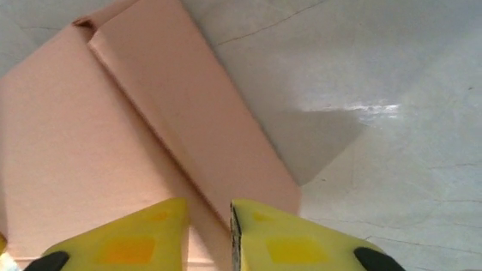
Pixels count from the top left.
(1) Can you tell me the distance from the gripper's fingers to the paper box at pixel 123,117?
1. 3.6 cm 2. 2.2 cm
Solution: 1
